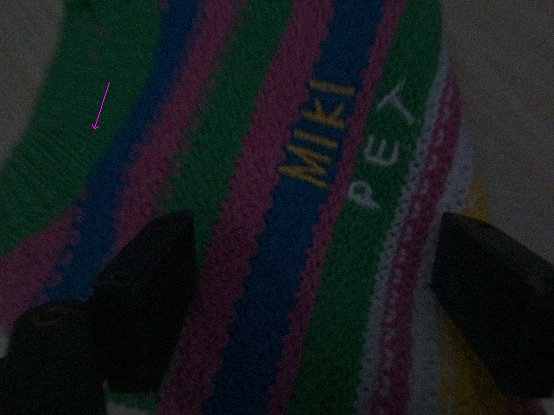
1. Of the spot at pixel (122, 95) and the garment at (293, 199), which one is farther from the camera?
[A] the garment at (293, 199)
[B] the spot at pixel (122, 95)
[B]
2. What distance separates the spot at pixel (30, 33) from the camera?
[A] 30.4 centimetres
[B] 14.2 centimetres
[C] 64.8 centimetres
[B]
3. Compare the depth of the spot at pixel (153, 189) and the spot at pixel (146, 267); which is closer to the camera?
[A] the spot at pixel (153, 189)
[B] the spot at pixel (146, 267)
[B]
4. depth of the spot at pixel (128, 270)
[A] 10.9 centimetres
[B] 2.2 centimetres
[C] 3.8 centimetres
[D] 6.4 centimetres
[D]
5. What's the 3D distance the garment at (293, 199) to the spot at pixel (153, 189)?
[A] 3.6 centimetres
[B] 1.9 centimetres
[A]
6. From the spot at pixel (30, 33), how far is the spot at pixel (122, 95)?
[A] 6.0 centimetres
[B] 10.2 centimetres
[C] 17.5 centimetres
[A]
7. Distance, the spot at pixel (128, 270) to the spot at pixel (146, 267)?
0.3 centimetres.
